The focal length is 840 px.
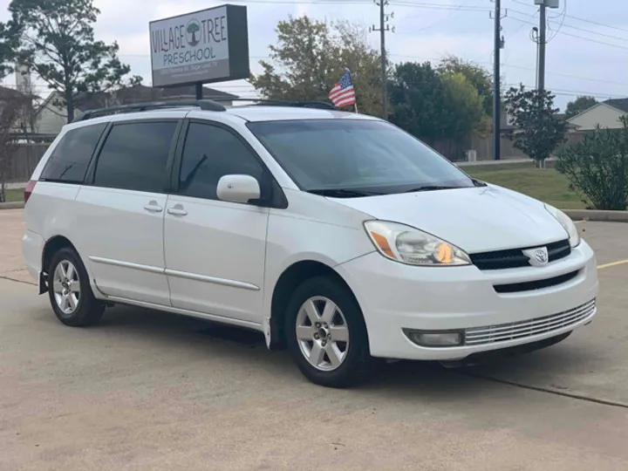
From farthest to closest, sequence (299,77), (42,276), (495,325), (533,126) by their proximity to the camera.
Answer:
(299,77)
(533,126)
(42,276)
(495,325)

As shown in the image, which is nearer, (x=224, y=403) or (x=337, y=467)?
(x=337, y=467)

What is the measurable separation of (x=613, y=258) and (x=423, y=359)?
6.47m

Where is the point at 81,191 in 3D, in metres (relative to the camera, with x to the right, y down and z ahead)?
(-2.00, -0.38, 7.23)

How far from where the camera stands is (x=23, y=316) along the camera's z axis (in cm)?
805

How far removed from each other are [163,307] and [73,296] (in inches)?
52.2

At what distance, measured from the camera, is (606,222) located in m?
15.0

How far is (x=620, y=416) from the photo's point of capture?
4664mm

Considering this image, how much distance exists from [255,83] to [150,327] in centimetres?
4863

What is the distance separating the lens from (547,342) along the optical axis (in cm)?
529

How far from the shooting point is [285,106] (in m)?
6.98

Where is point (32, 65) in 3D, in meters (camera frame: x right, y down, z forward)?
(-18.18, -10.96, 54.34)

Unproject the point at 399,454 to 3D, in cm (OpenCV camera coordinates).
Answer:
(42, 109, 418)

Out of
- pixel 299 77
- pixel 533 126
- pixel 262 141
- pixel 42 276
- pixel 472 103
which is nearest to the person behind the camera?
pixel 262 141

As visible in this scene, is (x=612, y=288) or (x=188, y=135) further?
(x=612, y=288)

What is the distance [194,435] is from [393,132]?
3.19 m

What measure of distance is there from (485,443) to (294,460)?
3.22 feet

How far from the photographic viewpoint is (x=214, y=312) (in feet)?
19.7

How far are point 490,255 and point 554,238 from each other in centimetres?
60

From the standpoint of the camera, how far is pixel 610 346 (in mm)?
6180

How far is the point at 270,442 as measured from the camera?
14.5 ft

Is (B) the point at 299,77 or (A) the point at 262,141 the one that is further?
(B) the point at 299,77

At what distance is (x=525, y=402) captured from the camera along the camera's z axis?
4.97 meters
